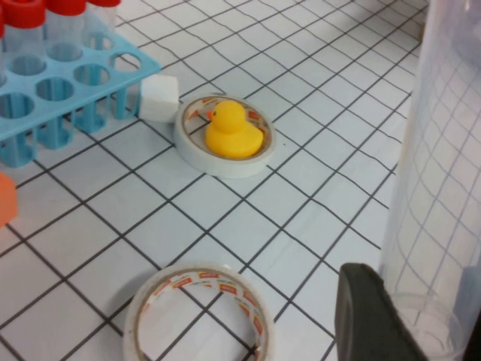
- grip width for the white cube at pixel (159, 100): 33 millimeters
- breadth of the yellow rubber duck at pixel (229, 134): 42 millimeters
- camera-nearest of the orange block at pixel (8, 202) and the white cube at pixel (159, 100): The orange block
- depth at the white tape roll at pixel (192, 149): 394 millimeters
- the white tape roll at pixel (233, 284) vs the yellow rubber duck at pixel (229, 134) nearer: The white tape roll
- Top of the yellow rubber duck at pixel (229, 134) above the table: 41 millimeters
